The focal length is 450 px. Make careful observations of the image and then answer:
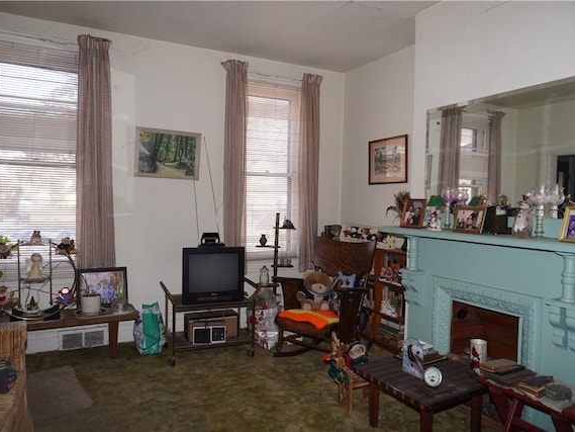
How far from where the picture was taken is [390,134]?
451 centimetres

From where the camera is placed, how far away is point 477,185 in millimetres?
3057

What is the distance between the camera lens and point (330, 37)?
4.11 meters

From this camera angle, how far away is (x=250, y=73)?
4690 millimetres

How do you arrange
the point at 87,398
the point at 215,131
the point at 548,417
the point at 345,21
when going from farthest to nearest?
the point at 215,131, the point at 345,21, the point at 87,398, the point at 548,417

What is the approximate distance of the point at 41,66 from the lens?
3.82m

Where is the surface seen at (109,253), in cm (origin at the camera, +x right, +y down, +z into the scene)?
(-160, 34, 401)

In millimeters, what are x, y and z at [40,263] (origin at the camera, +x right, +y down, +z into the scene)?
(-2057, 397, 3723)

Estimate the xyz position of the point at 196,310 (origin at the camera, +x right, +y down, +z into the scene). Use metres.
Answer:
(-0.78, 0.81, 3.84)

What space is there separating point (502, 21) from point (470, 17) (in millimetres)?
287

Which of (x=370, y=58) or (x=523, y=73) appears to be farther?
(x=370, y=58)

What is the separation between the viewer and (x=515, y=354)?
123 inches

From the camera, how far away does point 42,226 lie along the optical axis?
12.8 feet

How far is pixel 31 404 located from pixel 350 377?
2.08 meters

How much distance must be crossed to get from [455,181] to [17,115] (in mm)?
3565

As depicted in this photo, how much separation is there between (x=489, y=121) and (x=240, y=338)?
269 cm

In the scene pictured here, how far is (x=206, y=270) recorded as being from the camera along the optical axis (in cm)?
391

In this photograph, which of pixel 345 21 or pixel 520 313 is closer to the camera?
pixel 520 313

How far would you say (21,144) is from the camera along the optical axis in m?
3.77

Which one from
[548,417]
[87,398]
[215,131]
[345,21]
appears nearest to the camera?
[548,417]

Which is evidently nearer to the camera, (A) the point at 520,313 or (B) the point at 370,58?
(A) the point at 520,313

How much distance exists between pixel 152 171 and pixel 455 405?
3.21 meters

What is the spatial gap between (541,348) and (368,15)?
2.71 m
